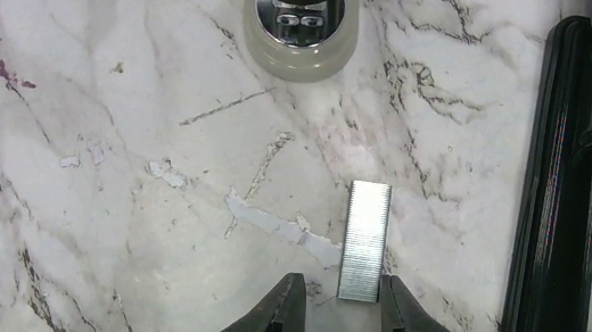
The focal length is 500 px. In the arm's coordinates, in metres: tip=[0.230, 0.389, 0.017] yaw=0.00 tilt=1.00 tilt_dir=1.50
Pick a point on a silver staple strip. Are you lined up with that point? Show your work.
Silver staple strip: at (368, 214)
Going straight down, the gripper lands at: (344, 286)
Error right in the picture ≈ 0.008 m
Error up in the picture ≈ 0.023 m
Picture right, in the arm's axes = (cos(yaw), sin(yaw)) = (cos(0.00), sin(0.00)) = (1.000, 0.000)
Picture up, in the arm's axes = (-sin(yaw), cos(yaw)) = (0.000, 1.000)
Move = error right · picture right + error up · picture up = 0.008 · (1.000, 0.000) + 0.023 · (0.000, 1.000) = (0.008, 0.023) m
New position = tip + move = (0.230, 0.389) + (0.008, 0.023) = (0.238, 0.412) m
Length of the move = √(0.008² + 0.023²) = 0.024 m
Lined up (within 0.02 m)? 0.024 ≥ 0.02, so no
